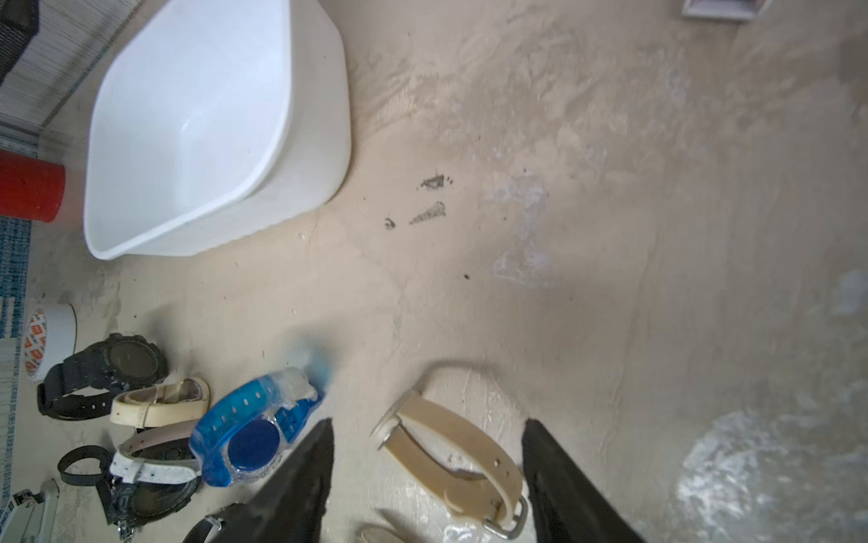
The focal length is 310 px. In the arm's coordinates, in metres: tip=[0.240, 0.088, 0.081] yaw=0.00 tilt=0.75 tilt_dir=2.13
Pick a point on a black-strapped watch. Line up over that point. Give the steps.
Black-strapped watch: at (122, 364)
Going straight down, the gripper lands at: (494, 392)
Gap right in the image ≈ -0.313 m
Gap up in the image ≈ -0.003 m
Image right, in the arm's axes = (cos(yaw), sin(yaw)) = (cos(0.00), sin(0.00)) = (1.000, 0.000)
Image up, in the arm's axes = (-sin(yaw), cos(yaw)) = (0.000, 1.000)
Move = gap right · image right + gap up · image up = -0.313 · (1.000, 0.000) + (-0.003) · (0.000, 1.000) = (-0.313, -0.003) m
Goal = tip + move = (0.240, 0.088) + (-0.313, -0.003) = (-0.073, 0.085) m
Length of the move = √((-0.313)² + (-0.003)²) = 0.313 m
Lined up before the move (within 0.02 m)? 0.313 ≥ 0.02, so no
